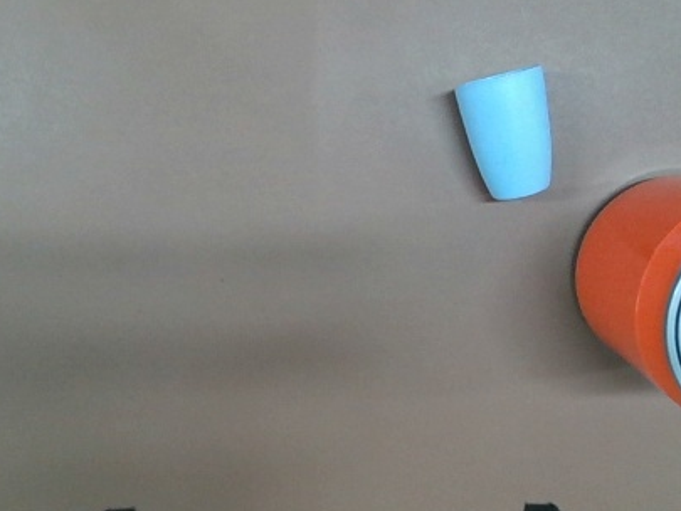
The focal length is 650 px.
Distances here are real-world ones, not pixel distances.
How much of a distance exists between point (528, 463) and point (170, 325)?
1.304ft

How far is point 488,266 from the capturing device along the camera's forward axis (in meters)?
0.632

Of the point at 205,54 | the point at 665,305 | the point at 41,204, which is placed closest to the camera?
the point at 665,305

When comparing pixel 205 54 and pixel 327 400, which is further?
pixel 327 400

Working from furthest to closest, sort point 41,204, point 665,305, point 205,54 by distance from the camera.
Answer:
point 41,204
point 205,54
point 665,305

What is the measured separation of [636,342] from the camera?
1.559 ft

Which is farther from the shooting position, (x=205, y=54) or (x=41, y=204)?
(x=41, y=204)

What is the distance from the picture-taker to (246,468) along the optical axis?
692 mm

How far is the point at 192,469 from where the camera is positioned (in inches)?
27.50

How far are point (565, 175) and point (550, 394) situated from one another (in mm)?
221

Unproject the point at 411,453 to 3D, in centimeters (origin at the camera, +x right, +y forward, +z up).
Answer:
(7.4, 67.2, -20.7)

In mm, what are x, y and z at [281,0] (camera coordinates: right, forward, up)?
(-53, 608, 234)

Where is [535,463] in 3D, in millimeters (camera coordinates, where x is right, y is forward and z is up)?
(204, 661, -217)

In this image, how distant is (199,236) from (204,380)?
151 millimetres

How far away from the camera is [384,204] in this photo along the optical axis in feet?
2.073

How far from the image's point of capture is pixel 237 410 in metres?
0.682

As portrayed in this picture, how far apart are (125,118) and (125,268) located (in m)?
0.147

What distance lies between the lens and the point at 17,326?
0.688 metres

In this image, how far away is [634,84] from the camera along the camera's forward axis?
1.939 ft

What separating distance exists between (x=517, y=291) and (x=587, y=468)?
20.6cm

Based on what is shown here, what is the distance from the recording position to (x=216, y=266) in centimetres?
65.7

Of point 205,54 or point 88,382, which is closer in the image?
point 205,54

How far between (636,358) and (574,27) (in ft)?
0.997
